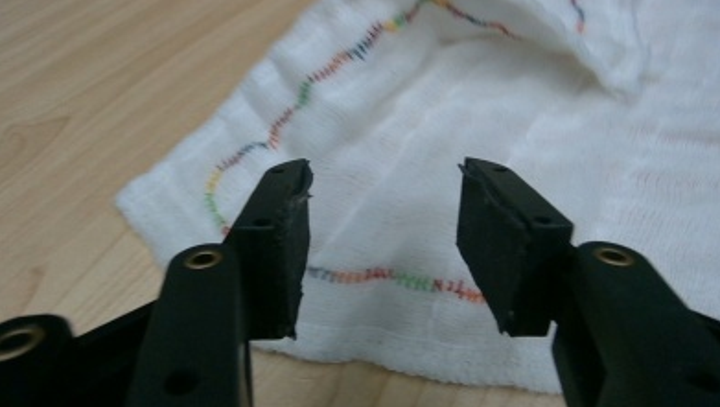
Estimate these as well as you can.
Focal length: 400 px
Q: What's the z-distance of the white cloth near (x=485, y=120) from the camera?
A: Approx. 177 millimetres.
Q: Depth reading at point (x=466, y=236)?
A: Approx. 106 millimetres.
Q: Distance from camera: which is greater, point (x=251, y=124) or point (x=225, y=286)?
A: Point (x=251, y=124).
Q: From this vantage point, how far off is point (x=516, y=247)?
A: Approx. 79 millimetres.
